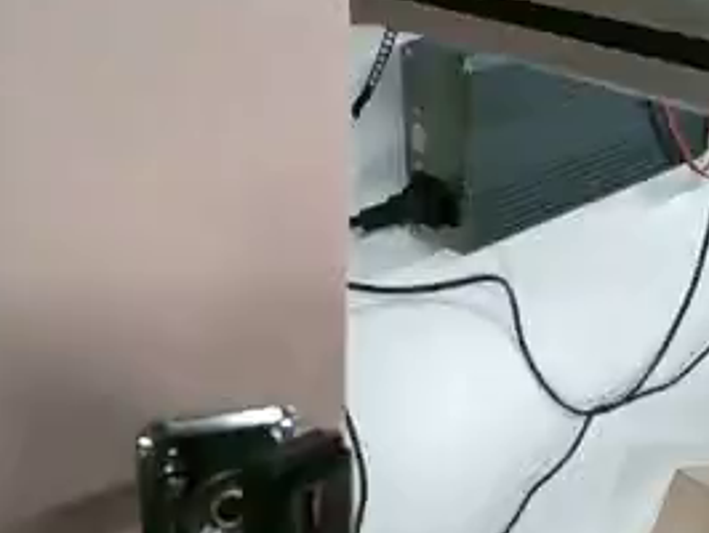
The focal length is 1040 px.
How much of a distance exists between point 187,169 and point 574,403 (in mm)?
767

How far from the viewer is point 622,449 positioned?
93.4 cm

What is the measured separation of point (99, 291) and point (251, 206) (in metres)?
0.021

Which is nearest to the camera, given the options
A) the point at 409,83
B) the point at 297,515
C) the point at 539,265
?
the point at 297,515

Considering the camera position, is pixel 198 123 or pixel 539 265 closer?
pixel 198 123

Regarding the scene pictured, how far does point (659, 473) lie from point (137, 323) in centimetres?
94.9

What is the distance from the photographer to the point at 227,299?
5.22 inches

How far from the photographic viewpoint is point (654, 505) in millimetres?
1009

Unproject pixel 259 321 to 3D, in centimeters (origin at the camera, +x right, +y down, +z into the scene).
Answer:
(-1.2, 0.7, 13.5)

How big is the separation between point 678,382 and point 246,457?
901 mm

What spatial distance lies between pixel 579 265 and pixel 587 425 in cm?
16.4

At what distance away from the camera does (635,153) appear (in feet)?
2.285

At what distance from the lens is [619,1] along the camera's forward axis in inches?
15.01

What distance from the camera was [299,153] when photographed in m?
0.134

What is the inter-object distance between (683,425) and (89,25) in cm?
96.3

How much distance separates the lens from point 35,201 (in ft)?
0.399

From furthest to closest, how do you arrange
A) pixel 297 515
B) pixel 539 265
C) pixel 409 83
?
pixel 539 265 → pixel 409 83 → pixel 297 515

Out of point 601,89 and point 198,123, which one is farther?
point 601,89

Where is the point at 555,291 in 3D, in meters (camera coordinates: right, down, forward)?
(0.154, 0.020, 0.789)

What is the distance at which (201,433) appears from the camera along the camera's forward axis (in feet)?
0.413

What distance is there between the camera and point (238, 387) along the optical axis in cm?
13.4

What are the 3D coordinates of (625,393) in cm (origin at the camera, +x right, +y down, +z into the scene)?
(24.1, 11.3, 90.5)
